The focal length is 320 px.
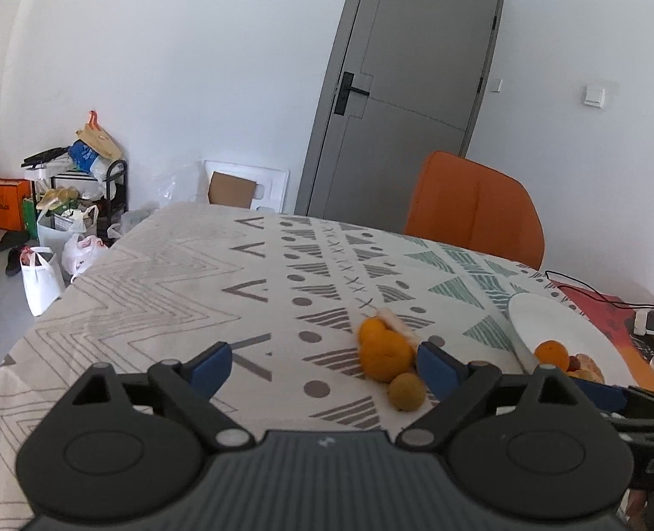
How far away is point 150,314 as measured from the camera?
0.221 m

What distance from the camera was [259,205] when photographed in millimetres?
1639

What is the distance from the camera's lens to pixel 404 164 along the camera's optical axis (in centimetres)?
163.9

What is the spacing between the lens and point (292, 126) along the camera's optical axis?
4.900 feet

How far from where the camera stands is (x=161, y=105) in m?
1.333

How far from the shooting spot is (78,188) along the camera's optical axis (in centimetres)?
126.3

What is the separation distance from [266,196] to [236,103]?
527 millimetres

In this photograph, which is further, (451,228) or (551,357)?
(451,228)

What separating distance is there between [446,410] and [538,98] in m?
1.556

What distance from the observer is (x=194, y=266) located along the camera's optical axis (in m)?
0.301

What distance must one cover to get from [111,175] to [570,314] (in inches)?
71.49

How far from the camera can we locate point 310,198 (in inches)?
65.89

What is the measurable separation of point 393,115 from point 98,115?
1.642 metres

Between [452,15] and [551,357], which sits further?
[452,15]

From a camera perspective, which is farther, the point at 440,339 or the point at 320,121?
the point at 320,121

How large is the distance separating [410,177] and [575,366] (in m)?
1.561

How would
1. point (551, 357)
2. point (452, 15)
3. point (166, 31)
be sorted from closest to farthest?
point (551, 357) → point (166, 31) → point (452, 15)

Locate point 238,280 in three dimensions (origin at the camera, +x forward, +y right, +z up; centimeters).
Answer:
(29.5, -8.5, -1.5)

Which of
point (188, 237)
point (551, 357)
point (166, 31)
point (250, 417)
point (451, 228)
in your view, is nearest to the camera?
point (250, 417)

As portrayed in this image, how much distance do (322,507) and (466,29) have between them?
6.597 feet

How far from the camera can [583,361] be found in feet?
0.865

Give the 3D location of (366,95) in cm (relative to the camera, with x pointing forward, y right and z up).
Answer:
(144.3, 20.4, 87.3)

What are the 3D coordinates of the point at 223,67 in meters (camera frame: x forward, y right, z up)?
(1.298, -0.520, 1.000)
